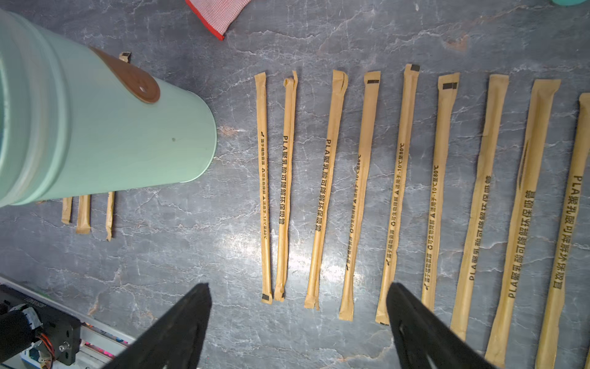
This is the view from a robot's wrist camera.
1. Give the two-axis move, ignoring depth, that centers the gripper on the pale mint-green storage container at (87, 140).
12.6 cm left, 5.2 cm up.
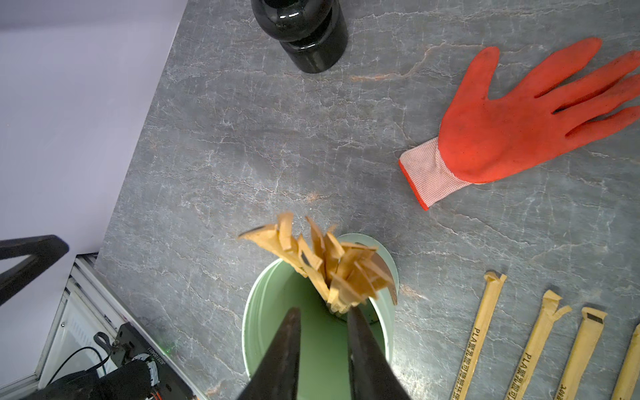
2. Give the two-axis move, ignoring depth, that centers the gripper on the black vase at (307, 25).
1.8 cm left, 13.3 cm up.
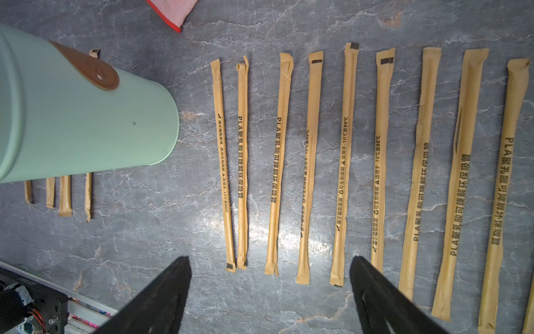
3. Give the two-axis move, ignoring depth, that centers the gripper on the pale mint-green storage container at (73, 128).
14.4 cm left, 4.8 cm up.
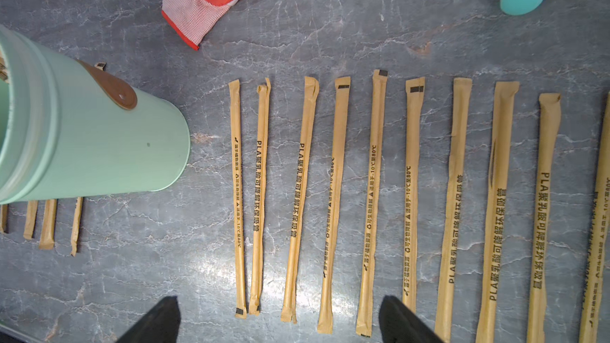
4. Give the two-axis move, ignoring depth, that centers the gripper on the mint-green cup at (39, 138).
13.7 cm left, 4.7 cm up.
